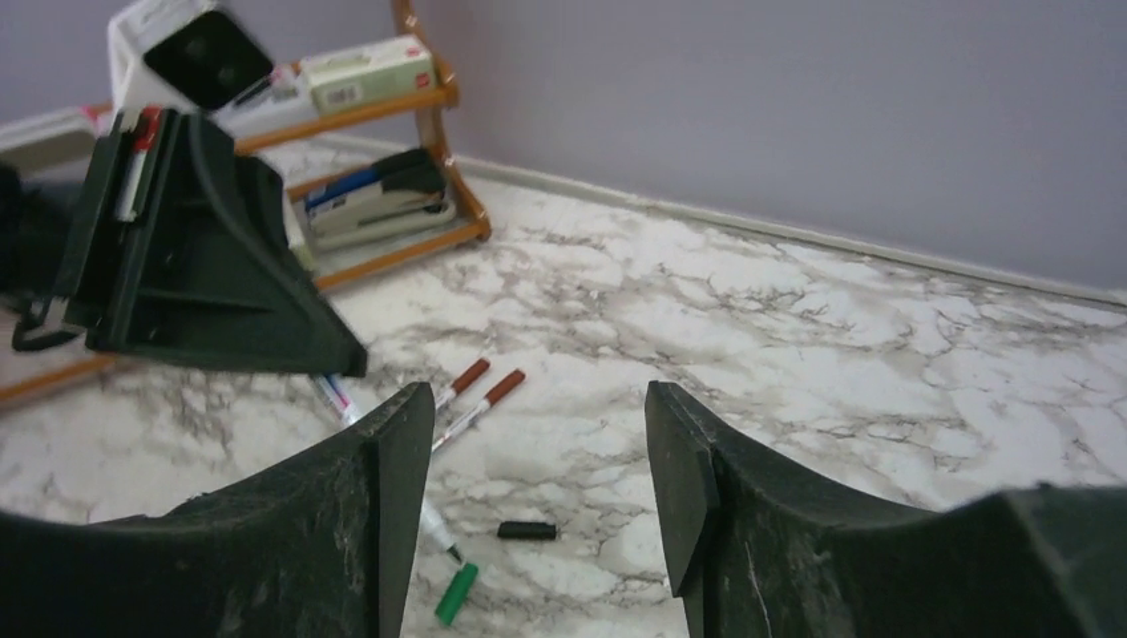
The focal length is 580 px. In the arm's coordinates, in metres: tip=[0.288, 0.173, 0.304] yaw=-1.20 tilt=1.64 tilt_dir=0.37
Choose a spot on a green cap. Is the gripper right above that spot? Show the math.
Green cap: pixel (463, 578)
Going straight down, the gripper lands: below the picture
Offset right in the picture ≈ -0.066 m
Offset up in the picture ≈ 0.056 m
Picture right, in the arm's axes = (cos(yaw), sin(yaw)) = (cos(-1.20), sin(-1.20)) = (0.362, -0.932)
Picture up, in the arm's axes = (-sin(yaw), cos(yaw)) = (0.932, 0.362)
Move = offset right × picture right + offset up × picture up = -0.066 × (0.362, -0.932) + 0.056 × (0.932, 0.362) = (0.028, 0.082) m
Target = tip + move = (0.288, 0.173) + (0.028, 0.082) = (0.316, 0.255) m
Length of the move = √(0.028² + 0.082²) = 0.087 m
Lined up (within 0.02 m)? 0.087 ≥ 0.02, so no
